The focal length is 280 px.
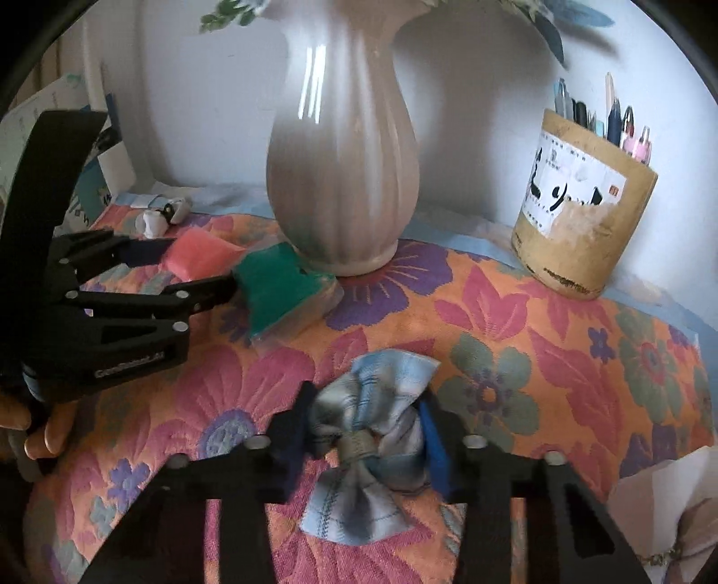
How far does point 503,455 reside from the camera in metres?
0.068

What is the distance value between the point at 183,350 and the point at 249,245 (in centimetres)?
11.5

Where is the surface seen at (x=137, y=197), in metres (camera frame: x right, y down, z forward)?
(-0.288, -0.155, 0.243)

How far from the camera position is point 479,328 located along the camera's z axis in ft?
0.483

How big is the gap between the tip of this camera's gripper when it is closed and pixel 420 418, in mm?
38

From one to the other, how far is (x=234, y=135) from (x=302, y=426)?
30.7 cm

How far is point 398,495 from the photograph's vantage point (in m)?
0.096

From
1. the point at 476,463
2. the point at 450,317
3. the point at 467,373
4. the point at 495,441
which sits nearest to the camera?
the point at 476,463

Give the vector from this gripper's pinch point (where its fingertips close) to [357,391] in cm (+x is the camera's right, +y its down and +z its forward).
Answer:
(-0.3, -0.8, -2.4)

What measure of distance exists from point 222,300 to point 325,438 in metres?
0.111

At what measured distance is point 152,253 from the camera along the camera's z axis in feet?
0.494

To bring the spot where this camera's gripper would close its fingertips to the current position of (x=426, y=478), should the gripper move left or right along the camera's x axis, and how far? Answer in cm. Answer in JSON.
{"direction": "right", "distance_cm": 2.3}

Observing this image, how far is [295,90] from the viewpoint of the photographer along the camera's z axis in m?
0.097

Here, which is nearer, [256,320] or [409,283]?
[256,320]

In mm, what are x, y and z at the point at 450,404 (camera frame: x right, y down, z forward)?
(41, 41, 122)

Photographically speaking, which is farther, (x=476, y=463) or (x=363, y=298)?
(x=363, y=298)

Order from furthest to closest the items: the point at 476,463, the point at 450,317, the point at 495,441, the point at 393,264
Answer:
the point at 393,264
the point at 450,317
the point at 495,441
the point at 476,463

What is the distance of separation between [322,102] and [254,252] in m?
0.091

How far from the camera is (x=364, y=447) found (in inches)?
3.60

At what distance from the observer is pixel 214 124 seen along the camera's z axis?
0.743 ft

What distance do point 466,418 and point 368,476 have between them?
5.7 cm

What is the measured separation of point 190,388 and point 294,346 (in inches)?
2.48

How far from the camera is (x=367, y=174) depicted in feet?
0.386

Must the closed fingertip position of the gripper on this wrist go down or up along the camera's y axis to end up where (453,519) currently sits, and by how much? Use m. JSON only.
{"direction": "down", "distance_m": 0.046}

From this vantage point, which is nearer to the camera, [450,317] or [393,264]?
[450,317]

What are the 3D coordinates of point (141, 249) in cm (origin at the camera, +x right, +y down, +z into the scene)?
(-15.1, -4.7, 14.0)

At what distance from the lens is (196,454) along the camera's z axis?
10.3 centimetres
